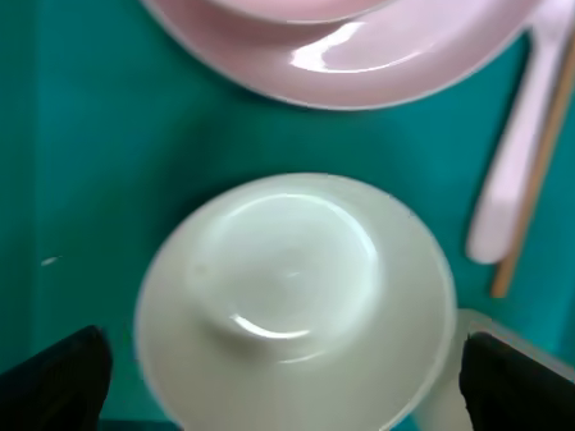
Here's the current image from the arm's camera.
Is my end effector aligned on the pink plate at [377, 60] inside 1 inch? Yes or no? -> No.
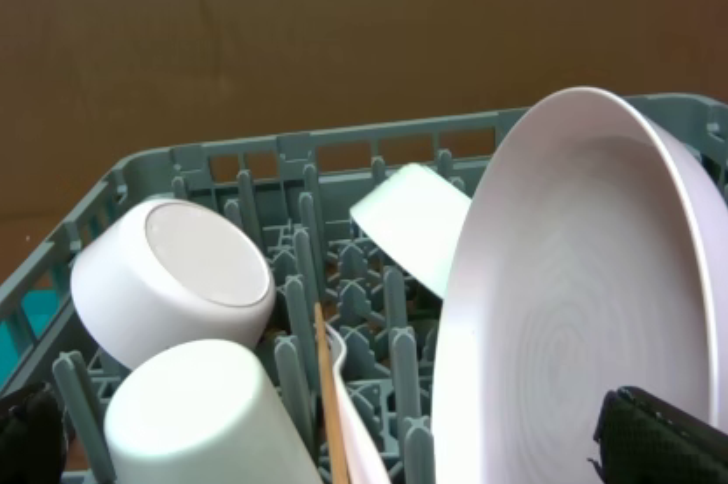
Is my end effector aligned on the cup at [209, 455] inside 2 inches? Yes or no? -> No.
